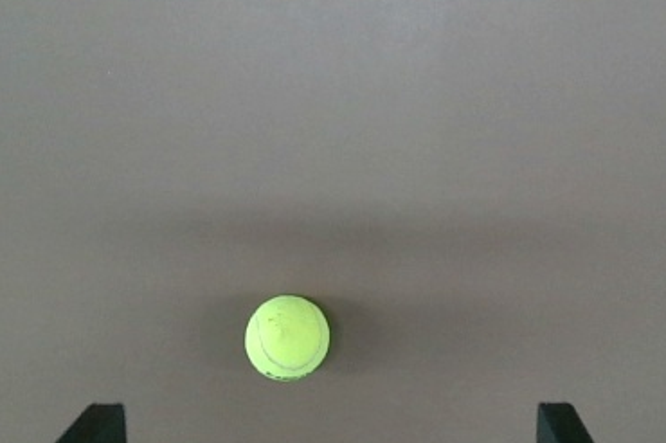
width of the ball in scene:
0.06 m.
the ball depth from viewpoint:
0.53 m.
